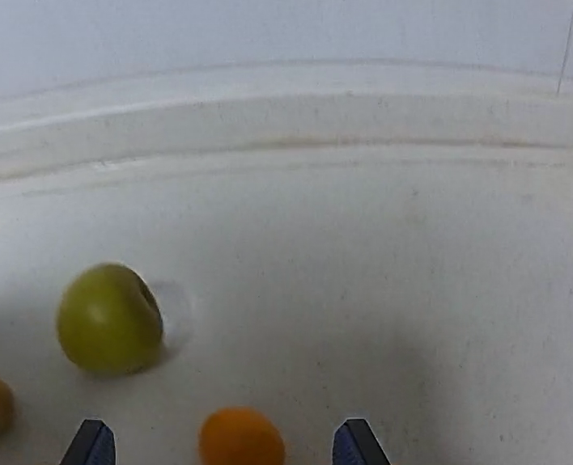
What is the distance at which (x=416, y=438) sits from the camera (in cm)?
19.6

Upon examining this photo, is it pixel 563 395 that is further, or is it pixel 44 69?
pixel 44 69

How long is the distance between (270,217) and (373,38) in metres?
0.160

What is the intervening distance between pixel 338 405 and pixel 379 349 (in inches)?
1.49

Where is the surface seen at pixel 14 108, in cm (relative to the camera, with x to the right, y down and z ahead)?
(-20.4, -10.2, 33.7)

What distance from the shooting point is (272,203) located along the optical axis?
32.5 centimetres

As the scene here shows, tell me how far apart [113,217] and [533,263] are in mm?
270

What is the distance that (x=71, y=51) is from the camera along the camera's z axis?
0.321 metres

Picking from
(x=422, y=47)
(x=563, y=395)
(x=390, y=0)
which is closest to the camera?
(x=563, y=395)

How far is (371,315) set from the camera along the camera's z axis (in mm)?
250

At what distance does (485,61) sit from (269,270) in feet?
0.835

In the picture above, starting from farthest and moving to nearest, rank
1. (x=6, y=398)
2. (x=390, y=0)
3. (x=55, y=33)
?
(x=390, y=0) > (x=55, y=33) > (x=6, y=398)

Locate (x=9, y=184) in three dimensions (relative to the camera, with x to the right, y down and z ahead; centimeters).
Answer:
(-21.6, -4.3, 35.1)

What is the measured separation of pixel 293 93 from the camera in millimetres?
357

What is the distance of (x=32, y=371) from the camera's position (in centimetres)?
21.6

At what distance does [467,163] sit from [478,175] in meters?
0.017

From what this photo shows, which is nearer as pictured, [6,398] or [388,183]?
[6,398]

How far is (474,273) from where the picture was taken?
0.276 meters

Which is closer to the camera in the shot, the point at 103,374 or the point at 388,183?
the point at 103,374

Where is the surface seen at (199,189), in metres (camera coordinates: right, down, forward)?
(-0.058, -0.030, 0.336)

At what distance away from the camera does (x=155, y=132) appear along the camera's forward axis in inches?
14.05

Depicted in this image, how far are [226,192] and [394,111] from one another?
0.146m

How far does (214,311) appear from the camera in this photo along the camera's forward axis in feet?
0.821
